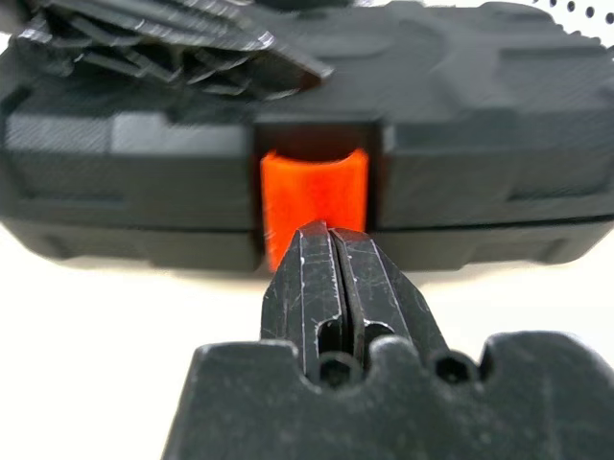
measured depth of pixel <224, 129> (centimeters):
10.0
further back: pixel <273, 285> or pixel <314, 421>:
pixel <273, 285>
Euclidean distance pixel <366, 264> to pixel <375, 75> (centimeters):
6.9
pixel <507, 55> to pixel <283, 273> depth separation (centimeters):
5.1
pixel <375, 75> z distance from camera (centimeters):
11.6
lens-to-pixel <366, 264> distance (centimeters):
7.4
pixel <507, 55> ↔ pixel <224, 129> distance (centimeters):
9.8
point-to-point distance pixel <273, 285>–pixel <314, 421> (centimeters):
3.2
